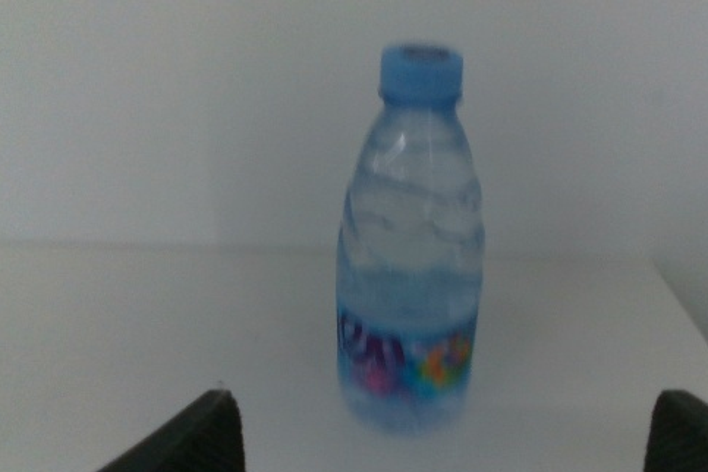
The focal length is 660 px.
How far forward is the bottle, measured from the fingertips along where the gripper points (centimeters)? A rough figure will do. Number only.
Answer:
15
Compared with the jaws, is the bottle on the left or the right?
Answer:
left
